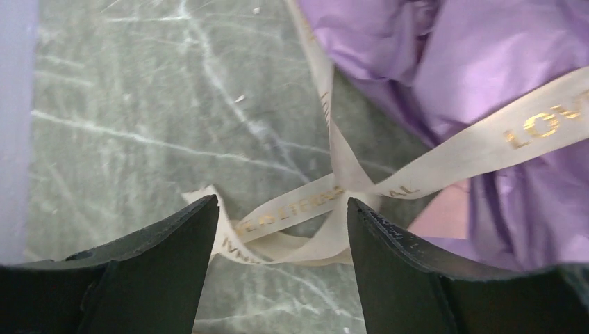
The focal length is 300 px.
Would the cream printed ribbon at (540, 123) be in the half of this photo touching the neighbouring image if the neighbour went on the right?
yes
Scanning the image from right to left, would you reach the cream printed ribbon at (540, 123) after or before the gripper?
before
